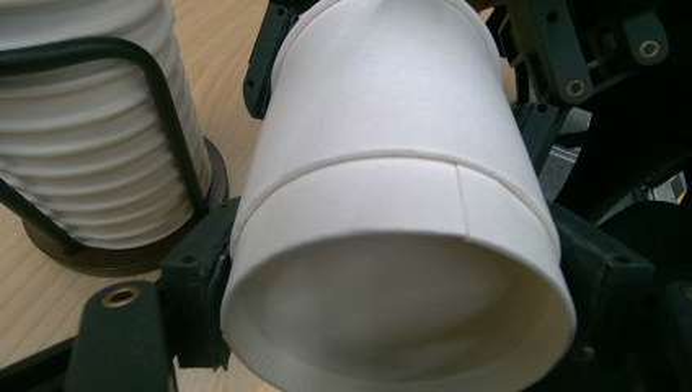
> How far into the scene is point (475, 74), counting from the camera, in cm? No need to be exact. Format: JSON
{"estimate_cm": 8}
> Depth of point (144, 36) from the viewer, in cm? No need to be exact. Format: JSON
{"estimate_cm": 12}
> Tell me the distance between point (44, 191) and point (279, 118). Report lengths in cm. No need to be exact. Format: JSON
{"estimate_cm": 12}
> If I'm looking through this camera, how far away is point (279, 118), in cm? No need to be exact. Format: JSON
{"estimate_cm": 8}
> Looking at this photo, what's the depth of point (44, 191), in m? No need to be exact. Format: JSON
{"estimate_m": 0.14}
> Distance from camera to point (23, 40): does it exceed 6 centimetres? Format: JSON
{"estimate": true}
